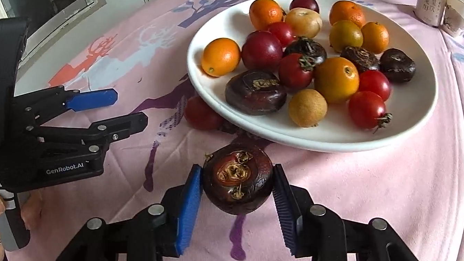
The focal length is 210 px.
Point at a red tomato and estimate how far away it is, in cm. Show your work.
Location: (200, 114)
Edges: (186, 103), (215, 130)
Size in pixels = sqrt((215 - 186)^2 + (130 - 103)^2) = 40 px
Physical size ≈ 3.3 cm
Depth = focal length * physical size / size in pixels = 210 * 3.3 / 40 = 17.3 cm
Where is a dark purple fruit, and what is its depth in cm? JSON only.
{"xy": [237, 180], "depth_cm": 10.7}
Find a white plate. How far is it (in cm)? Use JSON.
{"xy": [420, 115], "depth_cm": 11.4}
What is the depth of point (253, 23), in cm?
24.0
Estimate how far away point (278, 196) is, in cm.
10.1
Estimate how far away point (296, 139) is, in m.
0.118
